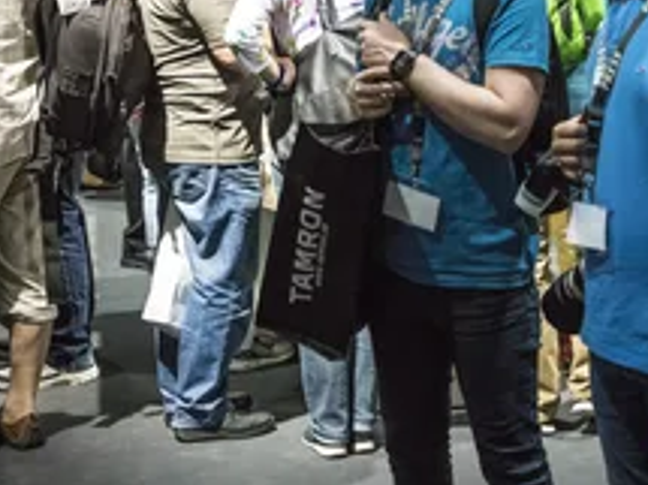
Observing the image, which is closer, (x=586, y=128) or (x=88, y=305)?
(x=586, y=128)

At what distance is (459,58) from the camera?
2625mm

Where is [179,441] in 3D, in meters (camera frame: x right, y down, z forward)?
(-0.38, 0.53, 4.38)

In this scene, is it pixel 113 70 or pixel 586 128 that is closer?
pixel 586 128

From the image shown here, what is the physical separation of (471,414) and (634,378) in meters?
0.61

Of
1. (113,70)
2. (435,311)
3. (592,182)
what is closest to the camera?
(592,182)

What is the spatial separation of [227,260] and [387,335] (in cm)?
148

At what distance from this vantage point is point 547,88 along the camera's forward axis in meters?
2.76

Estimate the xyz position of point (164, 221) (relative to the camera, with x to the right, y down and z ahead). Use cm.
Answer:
(-43, -6, 437)

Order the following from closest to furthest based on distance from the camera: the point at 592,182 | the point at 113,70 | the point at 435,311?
the point at 592,182
the point at 435,311
the point at 113,70

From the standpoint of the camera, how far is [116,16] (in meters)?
3.98

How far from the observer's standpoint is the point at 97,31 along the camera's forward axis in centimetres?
395

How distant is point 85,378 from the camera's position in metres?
4.92

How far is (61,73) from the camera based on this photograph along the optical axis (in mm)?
3949

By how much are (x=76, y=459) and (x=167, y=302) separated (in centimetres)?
46

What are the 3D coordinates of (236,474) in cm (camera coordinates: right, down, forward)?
(-22, 58, 411)

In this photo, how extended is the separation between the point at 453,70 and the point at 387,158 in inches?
7.6

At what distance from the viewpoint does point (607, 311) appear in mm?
2167

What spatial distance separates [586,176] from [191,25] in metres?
2.02

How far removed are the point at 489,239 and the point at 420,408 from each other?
1.16 feet

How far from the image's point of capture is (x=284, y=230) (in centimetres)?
282

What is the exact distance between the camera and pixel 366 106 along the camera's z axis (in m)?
2.59

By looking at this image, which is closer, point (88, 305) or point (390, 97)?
point (390, 97)
